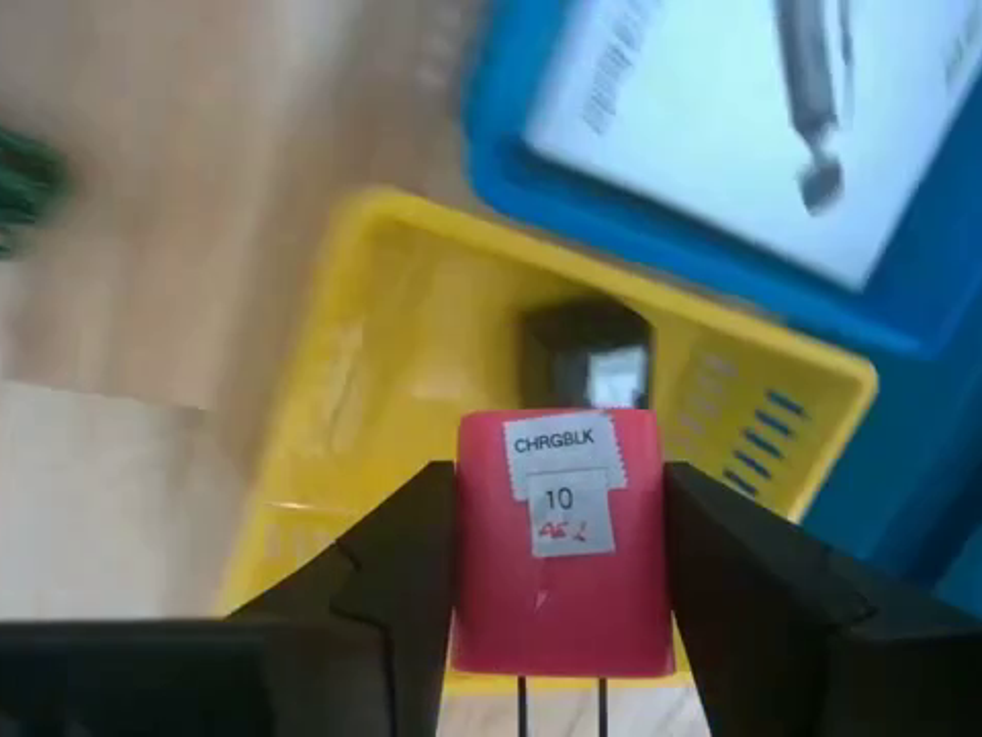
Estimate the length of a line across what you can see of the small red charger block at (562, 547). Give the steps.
Actual size ≈ 3.7 cm
Opposite edges: (562, 410), (562, 676)
Apparent size = 676 - 410 = 266 px
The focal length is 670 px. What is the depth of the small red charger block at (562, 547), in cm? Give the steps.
Distance = focal length × actual size / apparent size = 670 × 3.7 / 266 = 9.3 cm
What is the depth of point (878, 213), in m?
0.18
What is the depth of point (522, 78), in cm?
11.5
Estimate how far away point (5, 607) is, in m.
0.18
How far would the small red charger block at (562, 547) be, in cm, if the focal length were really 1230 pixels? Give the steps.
Distance = focal length × actual size / apparent size = 1230 × 3.7 / 266 = 17.1 cm
